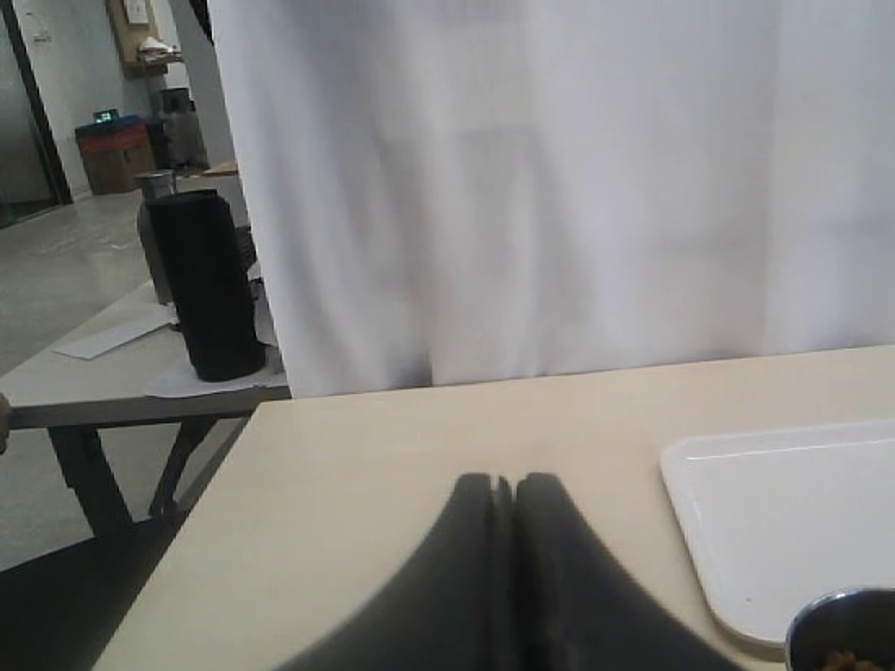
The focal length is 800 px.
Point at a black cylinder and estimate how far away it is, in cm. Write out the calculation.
Pixel: (193, 228)
Endpoints: (184, 193), (231, 378)
Size in pixels = √((231 - 184)² + (378 - 193)²) = 191 px
True size ≈ 19.9 cm
Depth = focal length · true size / size in pixels = 800 · 19.9 / 191 = 83.4 cm
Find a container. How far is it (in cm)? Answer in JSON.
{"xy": [889, 626], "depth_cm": 35.5}
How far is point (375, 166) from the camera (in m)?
0.68
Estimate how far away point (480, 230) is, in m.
0.70
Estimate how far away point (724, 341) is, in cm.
75.2
